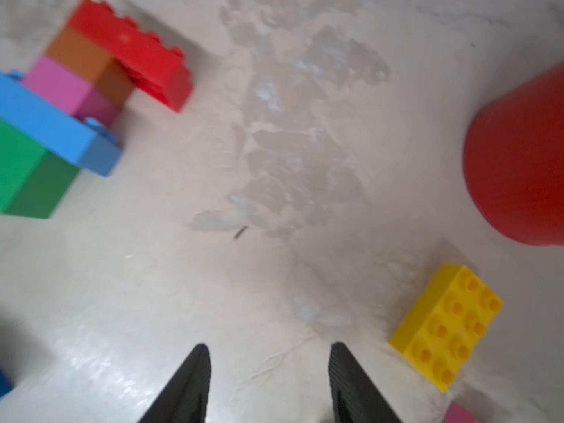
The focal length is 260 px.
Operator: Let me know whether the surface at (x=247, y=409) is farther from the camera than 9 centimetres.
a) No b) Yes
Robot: b
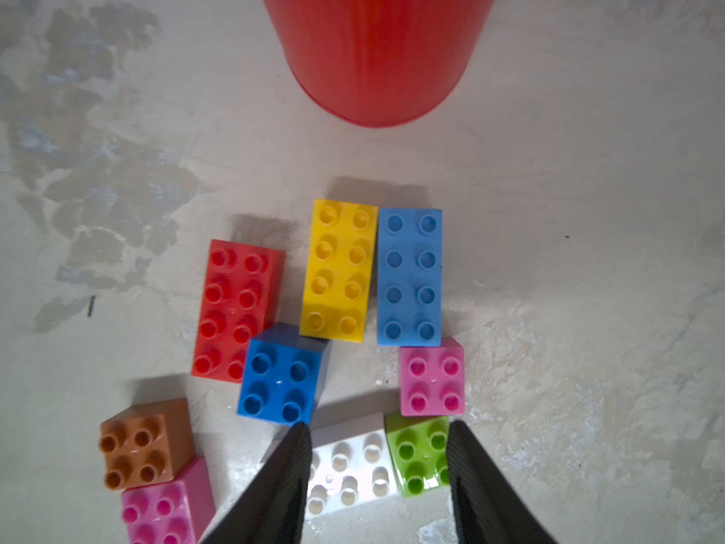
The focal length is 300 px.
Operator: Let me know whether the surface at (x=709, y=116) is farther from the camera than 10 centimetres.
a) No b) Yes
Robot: b
